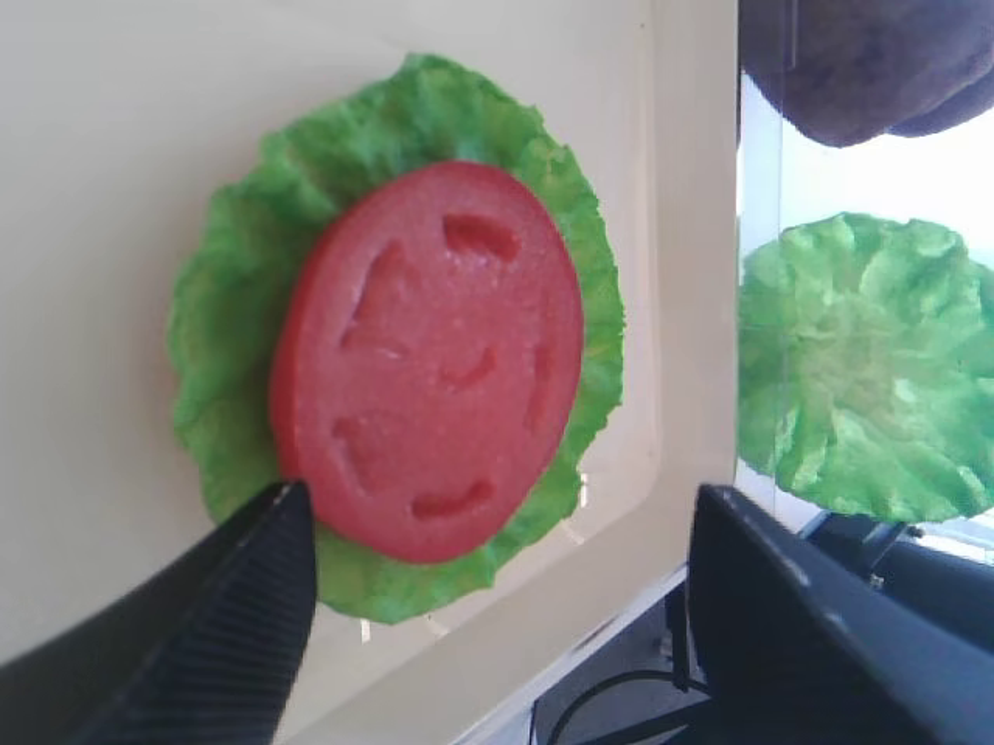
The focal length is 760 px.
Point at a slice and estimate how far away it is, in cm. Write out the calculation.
Pixel: (426, 365)
Edge pixels: (367, 544), (493, 167)
Apparent size = sqrt((493 - 367)^2 + (544 - 167)^2) = 397 px
Physical size: about 8.0 cm
Distance = focal length * physical size / apparent size = 760 * 8.0 / 397 = 15.3 cm
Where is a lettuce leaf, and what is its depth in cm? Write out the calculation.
Pixel: (867, 311)
Edge pixels: (865, 216), (865, 512)
Apparent size = 512 - 216 = 296 px
Physical size: about 11.6 cm
Distance = focal length * physical size / apparent size = 760 * 11.6 / 296 = 29.8 cm
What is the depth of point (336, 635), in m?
0.186
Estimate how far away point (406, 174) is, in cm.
14.6
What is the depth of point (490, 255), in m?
0.160
